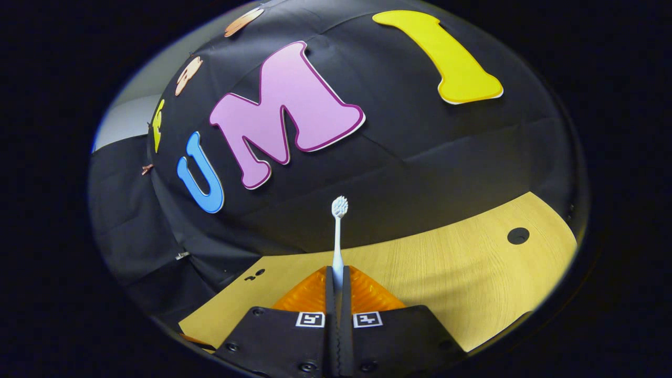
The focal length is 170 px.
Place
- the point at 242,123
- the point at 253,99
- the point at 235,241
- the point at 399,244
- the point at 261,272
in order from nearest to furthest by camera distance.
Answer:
1. the point at 253,99
2. the point at 242,123
3. the point at 399,244
4. the point at 261,272
5. the point at 235,241

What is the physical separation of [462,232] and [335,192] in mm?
321

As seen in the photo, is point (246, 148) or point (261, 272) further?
point (261, 272)

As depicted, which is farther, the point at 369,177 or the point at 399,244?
the point at 399,244

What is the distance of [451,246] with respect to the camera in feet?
0.955

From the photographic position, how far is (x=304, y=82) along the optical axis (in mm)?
257

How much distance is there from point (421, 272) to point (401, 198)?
0.607ft

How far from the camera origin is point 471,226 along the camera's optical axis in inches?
11.80

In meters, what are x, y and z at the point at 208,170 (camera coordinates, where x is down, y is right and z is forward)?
(-0.087, -0.426, 0.440)

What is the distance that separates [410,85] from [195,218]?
1.028m

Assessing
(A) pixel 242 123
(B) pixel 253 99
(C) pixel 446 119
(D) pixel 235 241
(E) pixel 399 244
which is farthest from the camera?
(D) pixel 235 241

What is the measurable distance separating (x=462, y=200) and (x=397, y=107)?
0.883ft

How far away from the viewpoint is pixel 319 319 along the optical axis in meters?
0.056

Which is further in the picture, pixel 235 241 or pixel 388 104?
pixel 235 241

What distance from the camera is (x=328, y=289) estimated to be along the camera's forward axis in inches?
3.58

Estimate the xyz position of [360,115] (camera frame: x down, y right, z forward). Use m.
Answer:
(-0.160, 0.043, 0.275)

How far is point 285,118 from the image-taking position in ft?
1.000

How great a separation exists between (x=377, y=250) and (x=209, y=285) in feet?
3.613

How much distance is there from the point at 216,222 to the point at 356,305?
75.8 centimetres

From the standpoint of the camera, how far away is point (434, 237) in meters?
0.353

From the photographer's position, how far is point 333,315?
2.49 inches

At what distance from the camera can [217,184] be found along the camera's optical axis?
459 mm

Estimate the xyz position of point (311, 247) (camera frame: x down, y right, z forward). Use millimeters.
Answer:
(204, -87, 539)
